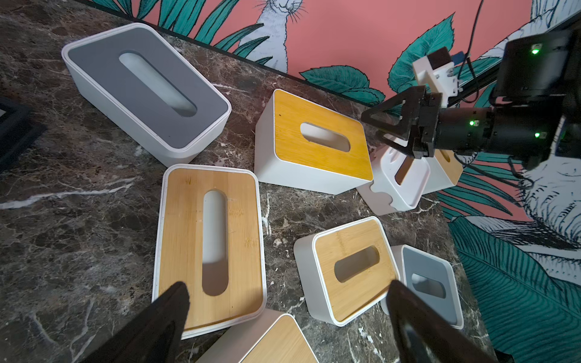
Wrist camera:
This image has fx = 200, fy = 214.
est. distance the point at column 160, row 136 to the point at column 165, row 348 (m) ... 0.24
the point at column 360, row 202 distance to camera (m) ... 0.48
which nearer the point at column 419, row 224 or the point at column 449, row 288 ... point at column 449, row 288
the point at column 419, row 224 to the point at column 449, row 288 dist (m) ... 0.16
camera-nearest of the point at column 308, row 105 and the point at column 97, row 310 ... point at column 97, row 310
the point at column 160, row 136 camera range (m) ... 0.26
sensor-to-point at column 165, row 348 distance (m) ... 0.08
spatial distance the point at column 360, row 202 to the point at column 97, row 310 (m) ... 0.47
